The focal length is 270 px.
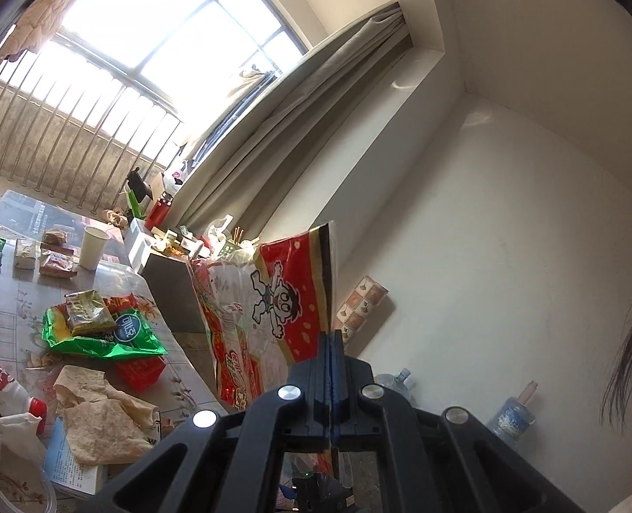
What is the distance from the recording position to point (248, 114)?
119.3 cm

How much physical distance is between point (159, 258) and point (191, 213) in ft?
1.464

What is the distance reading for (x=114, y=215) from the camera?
1.672m

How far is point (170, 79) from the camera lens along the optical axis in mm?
1611

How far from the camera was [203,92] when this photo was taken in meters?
1.843

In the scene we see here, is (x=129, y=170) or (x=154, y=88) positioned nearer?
(x=154, y=88)

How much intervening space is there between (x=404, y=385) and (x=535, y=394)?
940 mm

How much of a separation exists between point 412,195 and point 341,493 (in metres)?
1.963

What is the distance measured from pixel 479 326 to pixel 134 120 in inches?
114.42

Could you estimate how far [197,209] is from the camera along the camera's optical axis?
136.4cm

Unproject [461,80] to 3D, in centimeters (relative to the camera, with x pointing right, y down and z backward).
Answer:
(123.4, -157.7, -171.7)

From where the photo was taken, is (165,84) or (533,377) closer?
(533,377)

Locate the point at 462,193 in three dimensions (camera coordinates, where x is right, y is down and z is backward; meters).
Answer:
(1.067, -0.482, -1.722)

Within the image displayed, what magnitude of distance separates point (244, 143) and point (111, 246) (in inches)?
34.42

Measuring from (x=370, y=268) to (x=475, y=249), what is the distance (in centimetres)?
76.4

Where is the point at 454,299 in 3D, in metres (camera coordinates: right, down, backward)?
(0.900, 0.267, -1.571)

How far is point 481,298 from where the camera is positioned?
4.889 feet

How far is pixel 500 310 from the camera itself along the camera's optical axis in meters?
1.406

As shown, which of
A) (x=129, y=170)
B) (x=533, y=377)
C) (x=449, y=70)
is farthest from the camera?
(x=129, y=170)

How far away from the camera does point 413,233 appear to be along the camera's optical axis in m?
1.816

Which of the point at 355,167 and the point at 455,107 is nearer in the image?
the point at 355,167

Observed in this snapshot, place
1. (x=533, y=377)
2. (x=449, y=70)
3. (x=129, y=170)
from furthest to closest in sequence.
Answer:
(x=129, y=170) → (x=449, y=70) → (x=533, y=377)

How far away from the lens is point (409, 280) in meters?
1.742
